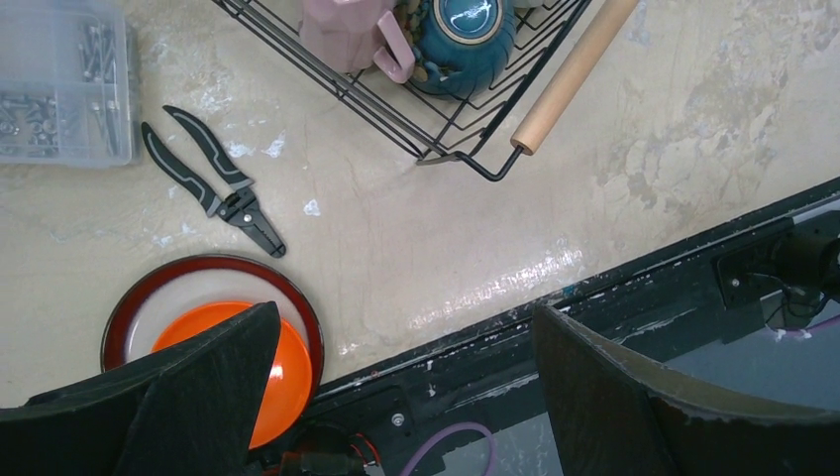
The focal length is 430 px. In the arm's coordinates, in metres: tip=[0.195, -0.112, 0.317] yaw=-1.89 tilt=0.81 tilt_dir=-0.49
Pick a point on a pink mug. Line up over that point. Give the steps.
Pink mug: pixel (348, 27)
Where the gripper would land: (366, 249)
Offset right in the picture ≈ -0.019 m
Offset up in the picture ≈ 0.173 m
Picture right, in the arm's axes = (cos(yaw), sin(yaw)) = (cos(-1.89), sin(-1.89)) = (-0.314, -0.949)
Picture up, in the arm's axes = (-sin(yaw), cos(yaw)) = (0.949, -0.314)
Move = offset right · picture right + offset up · picture up = -0.019 · (-0.314, -0.949) + 0.173 · (0.949, -0.314) = (0.170, -0.036) m
Goal = tip + move = (0.195, -0.112) + (0.170, -0.036) = (0.365, -0.148) m
Distance to move = √(0.170² + (-0.036)²) = 0.174 m
Already lined up (within 0.02 m)? 0.174 ≥ 0.02, so no
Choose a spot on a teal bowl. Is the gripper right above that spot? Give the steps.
Teal bowl: pixel (459, 30)
Where the gripper would land: (366, 249)
Offset right in the picture ≈ 0.073 m
Offset up in the picture ≈ 0.191 m
Picture right, in the arm's axes = (cos(yaw), sin(yaw)) = (cos(-1.89), sin(-1.89)) = (-0.314, -0.949)
Picture up, in the arm's axes = (-sin(yaw), cos(yaw)) = (0.949, -0.314)
Move = offset right · picture right + offset up · picture up = 0.073 · (-0.314, -0.949) + 0.191 · (0.949, -0.314) = (0.158, -0.129) m
Goal = tip + move = (0.195, -0.112) + (0.158, -0.129) = (0.353, -0.241) m
Distance to move = √(0.158² + (-0.129)²) = 0.204 m
Lined up (within 0.02 m)? 0.204 ≥ 0.02, so no
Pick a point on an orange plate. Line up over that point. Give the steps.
Orange plate: pixel (284, 399)
Where the gripper would land: (366, 249)
Offset right in the picture ≈ -0.084 m
Offset up in the picture ≈ -0.151 m
Picture right, in the arm's axes = (cos(yaw), sin(yaw)) = (cos(-1.89), sin(-1.89)) = (-0.314, -0.949)
Picture up, in the arm's axes = (-sin(yaw), cos(yaw)) = (0.949, -0.314)
Move = offset right · picture right + offset up · picture up = -0.084 · (-0.314, -0.949) + (-0.151) · (0.949, -0.314) = (-0.117, 0.127) m
Goal = tip + move = (0.195, -0.112) + (-0.117, 0.127) = (0.078, 0.015) m
Distance to move = √((-0.117)² + 0.127²) = 0.173 m
Already lined up (within 0.02 m)? 0.173 ≥ 0.02, so no
